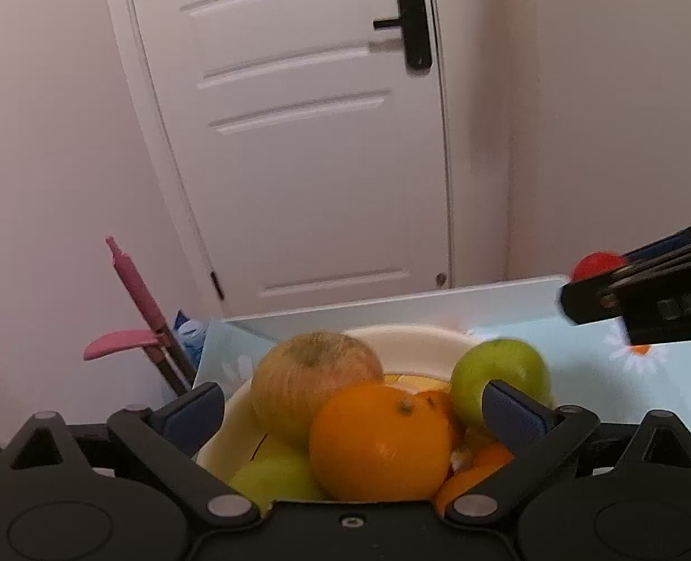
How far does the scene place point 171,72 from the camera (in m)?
0.954

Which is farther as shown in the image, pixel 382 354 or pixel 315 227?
pixel 315 227

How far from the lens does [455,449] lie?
198 millimetres

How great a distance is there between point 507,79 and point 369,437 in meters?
1.106

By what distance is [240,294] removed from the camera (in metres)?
1.377

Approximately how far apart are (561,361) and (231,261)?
3.818 ft

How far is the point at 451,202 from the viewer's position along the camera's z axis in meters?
1.195

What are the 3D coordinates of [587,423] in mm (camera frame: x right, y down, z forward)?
(58, 34, 84)

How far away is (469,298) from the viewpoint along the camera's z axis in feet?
0.950

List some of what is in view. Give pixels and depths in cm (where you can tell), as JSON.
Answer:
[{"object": "shallow cream bowl", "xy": [417, 341], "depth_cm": 26.6}, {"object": "green apple", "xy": [499, 370]}, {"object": "small stem nub", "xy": [406, 405], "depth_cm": 16.2}, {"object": "big russet-brown apple", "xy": [315, 380], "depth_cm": 20.0}]

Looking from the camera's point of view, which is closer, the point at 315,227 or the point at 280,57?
the point at 280,57

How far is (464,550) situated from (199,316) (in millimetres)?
1367

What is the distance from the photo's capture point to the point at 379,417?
0.157 metres

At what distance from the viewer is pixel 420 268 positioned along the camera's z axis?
1.332 m

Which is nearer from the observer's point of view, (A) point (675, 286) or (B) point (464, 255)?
(A) point (675, 286)

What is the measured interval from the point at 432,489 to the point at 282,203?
3.631 ft

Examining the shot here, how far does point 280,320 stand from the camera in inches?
11.66

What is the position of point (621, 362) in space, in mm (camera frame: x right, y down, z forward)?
(199, 58, 250)
